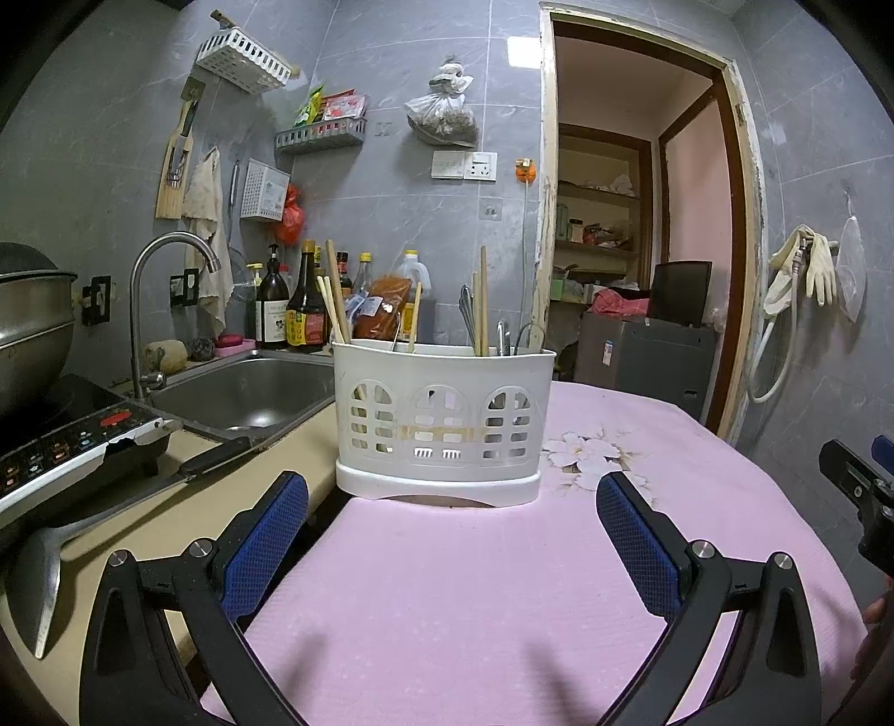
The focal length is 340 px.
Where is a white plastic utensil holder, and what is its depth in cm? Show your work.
Location: (436, 419)
Edge pixels: (337, 417), (543, 429)
Apparent span = √((543 − 337)² + (429 − 417)²) = 206 px
Actual span ≈ 17.1 cm
Distance = focal length × actual span ÷ apparent span = 340 × 17.1 ÷ 206 = 28.2 cm
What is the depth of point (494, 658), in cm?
13.1
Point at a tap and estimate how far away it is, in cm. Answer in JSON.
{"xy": [156, 379], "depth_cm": 39.1}
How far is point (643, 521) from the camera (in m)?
0.077
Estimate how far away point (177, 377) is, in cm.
49.1
